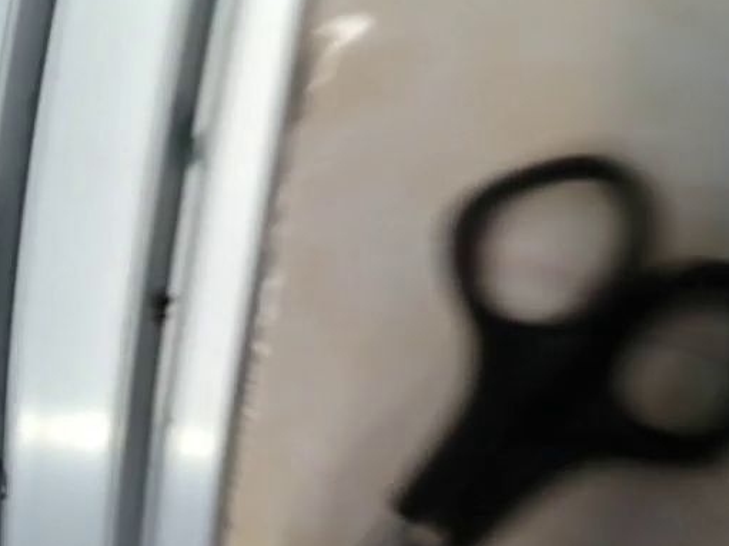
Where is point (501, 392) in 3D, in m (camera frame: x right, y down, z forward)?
(0.020, 0.017, 0.103)

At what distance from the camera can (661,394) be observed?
101 mm

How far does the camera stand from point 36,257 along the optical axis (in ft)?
0.362

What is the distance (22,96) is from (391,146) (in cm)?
5.9

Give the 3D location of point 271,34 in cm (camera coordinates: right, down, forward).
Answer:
(-1.3, -3.4, 10.2)

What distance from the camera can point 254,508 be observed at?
0.112 meters

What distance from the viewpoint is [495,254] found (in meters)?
0.102

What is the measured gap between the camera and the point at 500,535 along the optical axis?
0.352 feet

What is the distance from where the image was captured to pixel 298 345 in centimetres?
10.7

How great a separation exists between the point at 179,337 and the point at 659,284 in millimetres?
72

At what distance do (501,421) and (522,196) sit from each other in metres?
0.033

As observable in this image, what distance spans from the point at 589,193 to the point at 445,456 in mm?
44

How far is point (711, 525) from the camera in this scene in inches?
4.05

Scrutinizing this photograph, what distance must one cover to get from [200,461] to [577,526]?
0.196ft

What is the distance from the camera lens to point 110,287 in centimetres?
10.9

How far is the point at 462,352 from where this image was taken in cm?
10.4

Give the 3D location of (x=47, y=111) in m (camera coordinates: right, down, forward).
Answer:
(-0.049, -0.025, 0.107)
